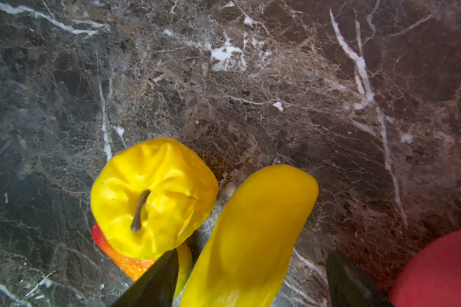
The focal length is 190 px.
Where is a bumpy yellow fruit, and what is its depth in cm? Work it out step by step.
Position in the image: (154, 191)
Edge pixels: (114, 156), (188, 236)
Span in pixels = sqrt((188 - 114)**2 + (236 - 156)**2) = 109 px
Actual span ~ 5.5 cm
Distance = focal length * actual span / span in pixels = 190 * 5.5 / 109 = 9.6 cm
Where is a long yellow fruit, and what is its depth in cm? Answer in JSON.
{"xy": [235, 282], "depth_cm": 9.7}
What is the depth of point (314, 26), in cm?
15.9
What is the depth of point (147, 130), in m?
0.168
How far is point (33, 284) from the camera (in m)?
0.168
